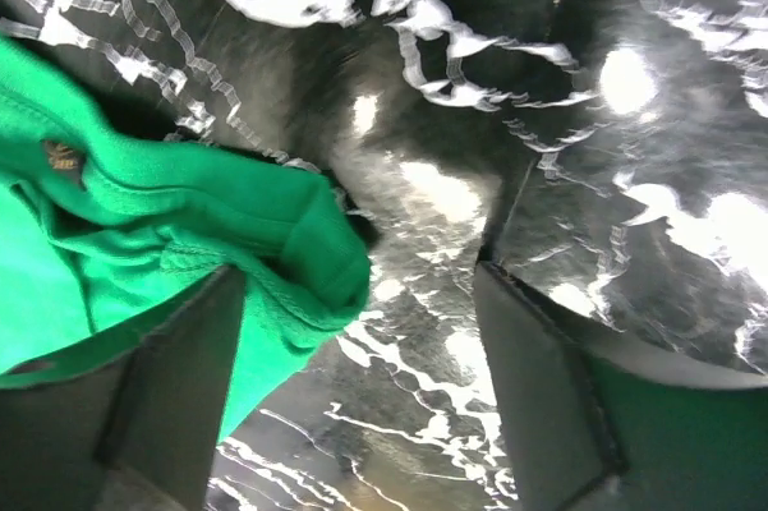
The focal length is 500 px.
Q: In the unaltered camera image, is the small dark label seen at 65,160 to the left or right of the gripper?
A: left
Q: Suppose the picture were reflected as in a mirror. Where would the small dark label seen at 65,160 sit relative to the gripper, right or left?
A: right
